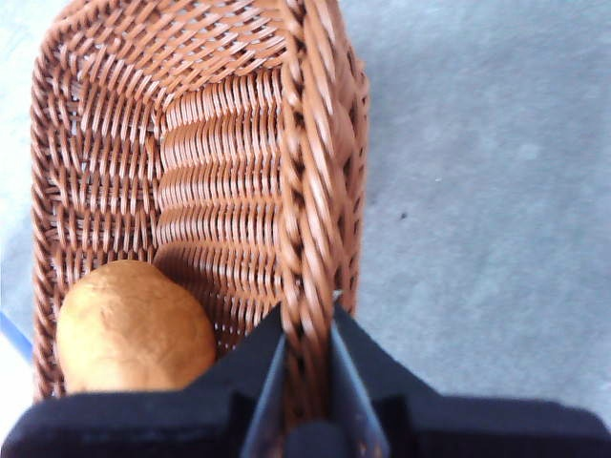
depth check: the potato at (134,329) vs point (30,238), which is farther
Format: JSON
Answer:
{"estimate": "point (30,238)"}
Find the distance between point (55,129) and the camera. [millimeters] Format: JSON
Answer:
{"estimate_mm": 229}
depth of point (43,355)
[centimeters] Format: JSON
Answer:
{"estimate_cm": 21.0}
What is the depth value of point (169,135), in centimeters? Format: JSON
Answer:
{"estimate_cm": 24.9}
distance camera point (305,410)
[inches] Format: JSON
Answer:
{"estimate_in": 4.1}
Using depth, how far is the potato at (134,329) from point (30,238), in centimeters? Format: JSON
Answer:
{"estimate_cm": 38.4}
